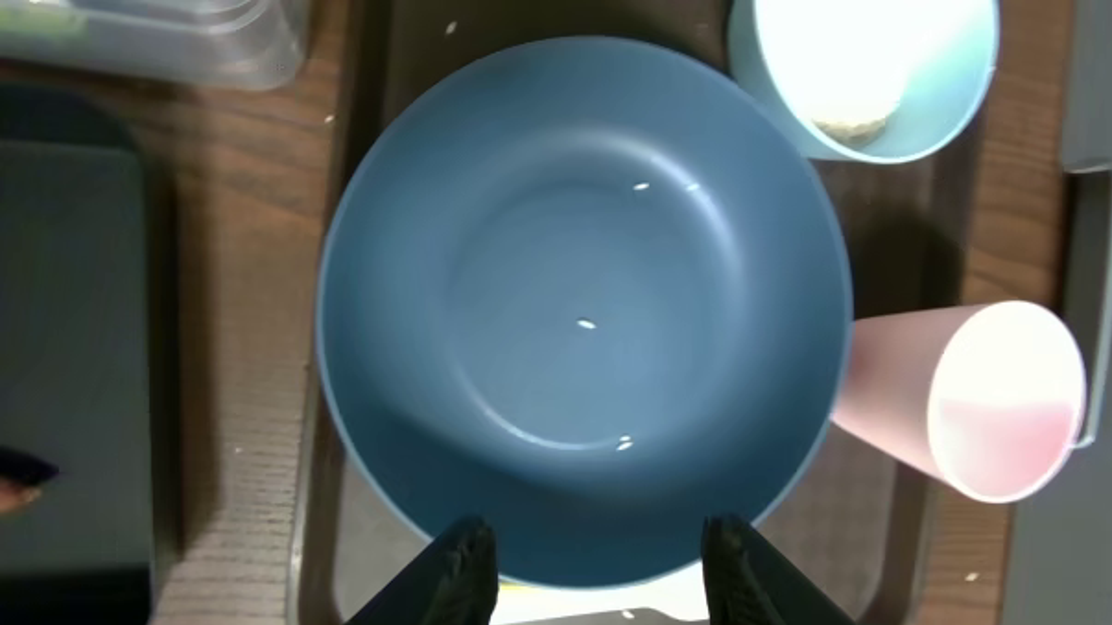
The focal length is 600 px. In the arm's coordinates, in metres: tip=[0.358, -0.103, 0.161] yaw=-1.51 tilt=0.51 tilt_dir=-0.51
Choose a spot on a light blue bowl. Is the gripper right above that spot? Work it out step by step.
Light blue bowl: at (583, 314)
Going straight down, the gripper lands at: (478, 397)
Offset right in the image ≈ 0.045 m
Offset up in the image ≈ 0.036 m
Image right, in the arm's axes = (cos(yaw), sin(yaw)) = (cos(-1.51), sin(-1.51)) = (0.061, -0.998)
Image up, in the arm's axes = (-sin(yaw), cos(yaw)) = (0.998, 0.061)
Move = offset right × image right + offset up × image up = 0.045 × (0.061, -0.998) + 0.036 × (0.998, 0.061) = (0.039, -0.043) m
Target = tip + move = (0.358, -0.103) + (0.039, -0.043) = (0.397, -0.146) m
Distance to move = √(0.039² + (-0.043)²) = 0.058 m
Lined up (within 0.02 m)? 0.058 ≥ 0.02, so no
